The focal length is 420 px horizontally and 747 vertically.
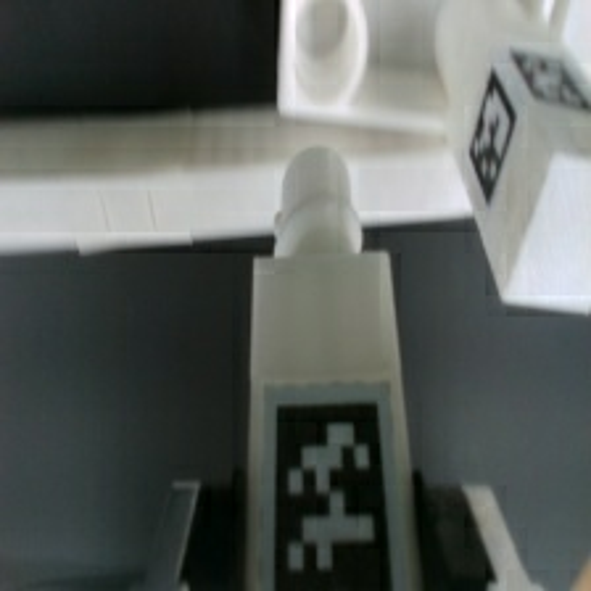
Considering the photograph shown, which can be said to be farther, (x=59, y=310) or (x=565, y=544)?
(x=565, y=544)

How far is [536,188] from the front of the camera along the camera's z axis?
0.12 metres

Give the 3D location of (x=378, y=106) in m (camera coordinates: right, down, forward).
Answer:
(0.034, -0.044, 0.178)

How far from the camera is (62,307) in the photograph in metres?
0.25

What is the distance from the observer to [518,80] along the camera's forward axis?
13.3cm

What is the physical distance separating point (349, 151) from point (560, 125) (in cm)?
8.1

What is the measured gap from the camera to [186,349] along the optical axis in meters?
0.27

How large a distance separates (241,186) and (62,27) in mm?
88

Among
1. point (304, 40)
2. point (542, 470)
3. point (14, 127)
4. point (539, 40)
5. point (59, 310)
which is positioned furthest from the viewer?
point (542, 470)

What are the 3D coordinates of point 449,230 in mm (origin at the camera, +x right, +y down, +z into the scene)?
(85, -19, 237)

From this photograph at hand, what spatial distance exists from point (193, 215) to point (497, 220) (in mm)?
126

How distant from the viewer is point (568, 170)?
0.11 meters

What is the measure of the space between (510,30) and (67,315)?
250mm

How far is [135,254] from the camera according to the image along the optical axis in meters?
0.24

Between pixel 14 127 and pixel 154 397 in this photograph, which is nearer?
pixel 14 127

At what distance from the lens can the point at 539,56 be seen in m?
0.14

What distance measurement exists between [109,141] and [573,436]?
34.4 centimetres

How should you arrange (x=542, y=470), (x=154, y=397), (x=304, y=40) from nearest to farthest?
(x=304, y=40)
(x=154, y=397)
(x=542, y=470)

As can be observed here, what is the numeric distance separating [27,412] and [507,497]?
0.38 m

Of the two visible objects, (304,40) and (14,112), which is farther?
(14,112)

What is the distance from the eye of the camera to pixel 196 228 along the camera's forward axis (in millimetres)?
195

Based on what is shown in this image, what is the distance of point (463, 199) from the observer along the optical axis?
19.1 cm

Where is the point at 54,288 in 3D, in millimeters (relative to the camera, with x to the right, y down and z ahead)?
(-145, -1, 247)
